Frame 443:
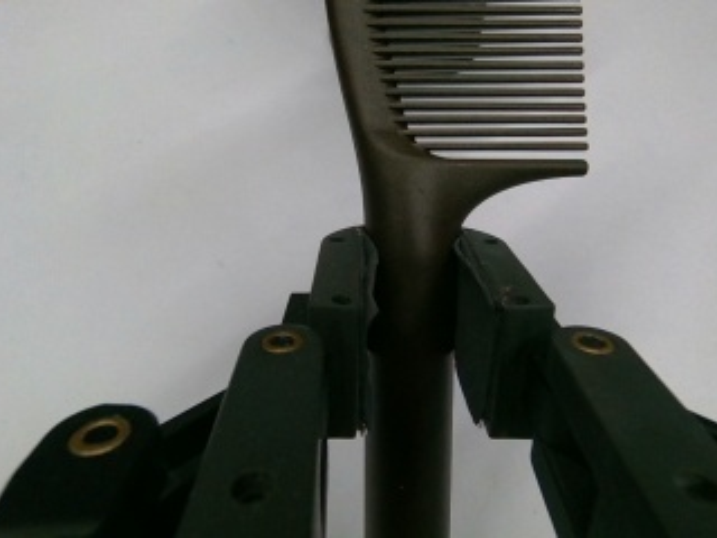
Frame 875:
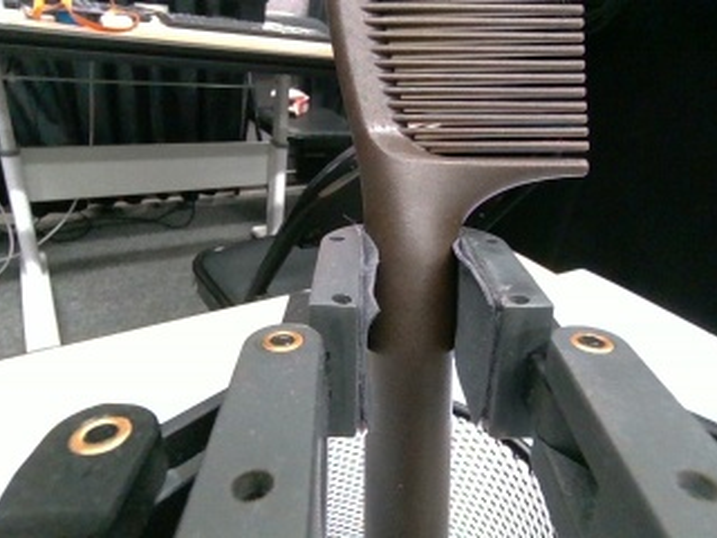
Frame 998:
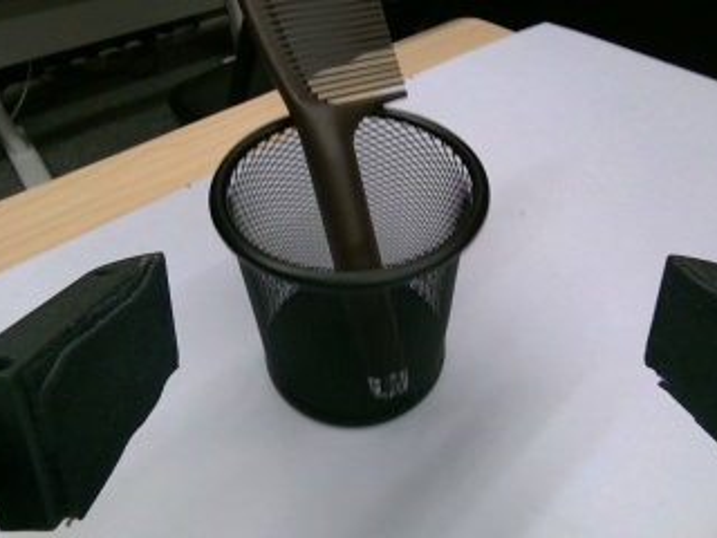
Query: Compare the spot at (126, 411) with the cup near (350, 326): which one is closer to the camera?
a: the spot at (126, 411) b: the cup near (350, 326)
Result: a: the spot at (126, 411)
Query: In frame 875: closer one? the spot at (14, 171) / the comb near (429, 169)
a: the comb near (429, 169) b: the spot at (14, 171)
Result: a: the comb near (429, 169)
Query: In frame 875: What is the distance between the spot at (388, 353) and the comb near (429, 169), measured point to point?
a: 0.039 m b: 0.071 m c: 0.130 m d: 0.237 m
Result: a: 0.039 m
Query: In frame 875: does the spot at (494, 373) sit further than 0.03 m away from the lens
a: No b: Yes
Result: b: Yes
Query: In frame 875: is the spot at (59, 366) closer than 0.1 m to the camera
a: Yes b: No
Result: b: No
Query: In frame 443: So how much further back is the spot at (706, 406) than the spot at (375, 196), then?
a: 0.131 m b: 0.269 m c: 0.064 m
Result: c: 0.064 m
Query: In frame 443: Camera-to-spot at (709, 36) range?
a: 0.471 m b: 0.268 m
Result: b: 0.268 m
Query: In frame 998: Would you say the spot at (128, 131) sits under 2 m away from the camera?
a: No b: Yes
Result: b: Yes
